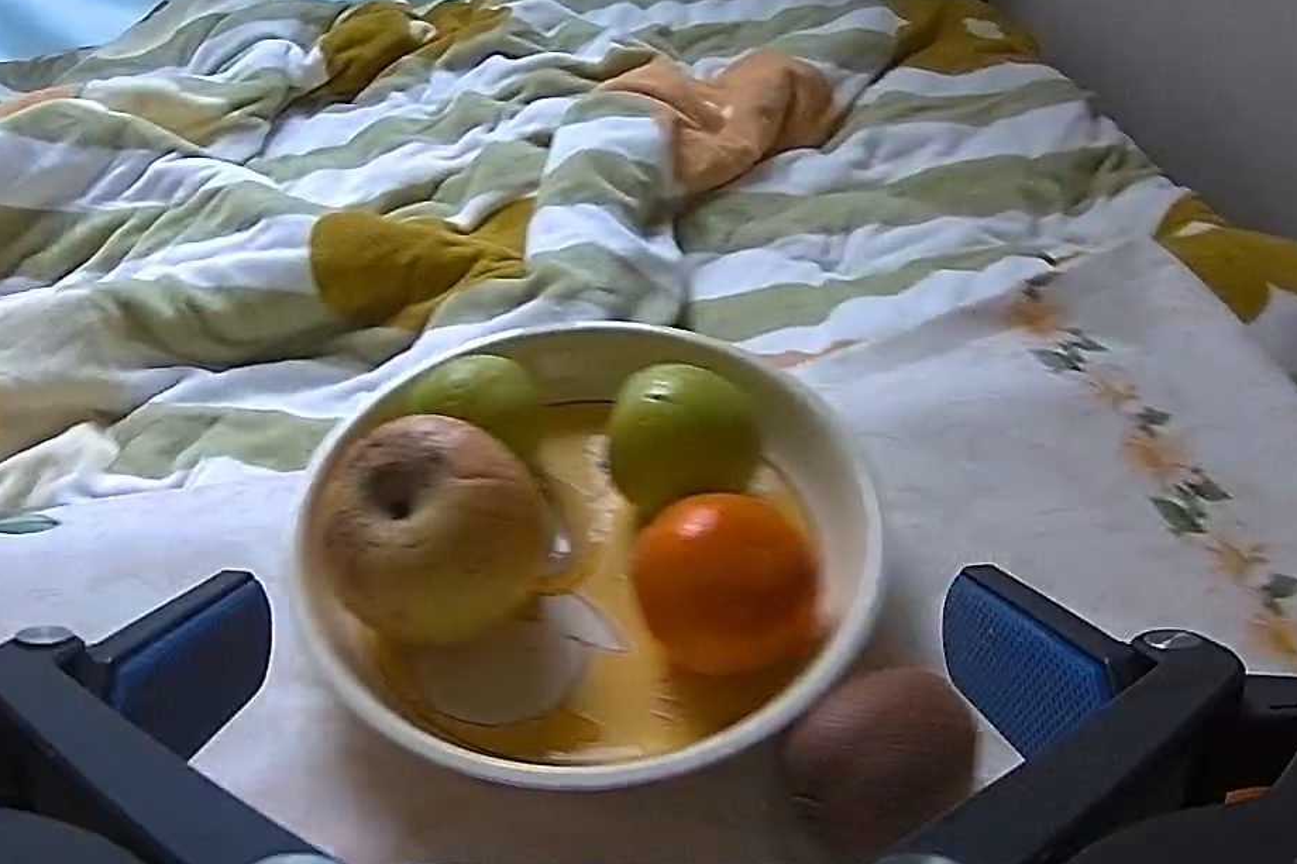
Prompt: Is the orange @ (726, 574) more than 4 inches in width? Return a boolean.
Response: False

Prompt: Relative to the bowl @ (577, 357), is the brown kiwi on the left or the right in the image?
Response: Right.

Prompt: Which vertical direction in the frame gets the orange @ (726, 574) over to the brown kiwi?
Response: Down.

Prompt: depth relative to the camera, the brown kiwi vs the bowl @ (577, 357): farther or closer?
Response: Closer.

